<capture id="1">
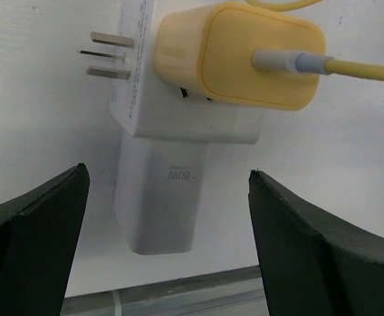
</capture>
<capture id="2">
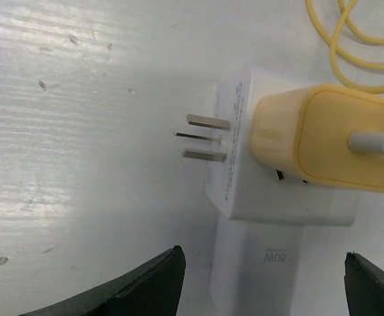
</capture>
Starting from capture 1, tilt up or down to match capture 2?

up

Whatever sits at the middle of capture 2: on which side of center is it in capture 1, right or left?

left

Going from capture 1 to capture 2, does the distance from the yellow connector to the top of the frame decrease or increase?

increase

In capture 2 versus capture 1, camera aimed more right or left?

left

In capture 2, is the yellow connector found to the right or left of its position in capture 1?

right

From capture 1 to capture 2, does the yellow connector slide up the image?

no

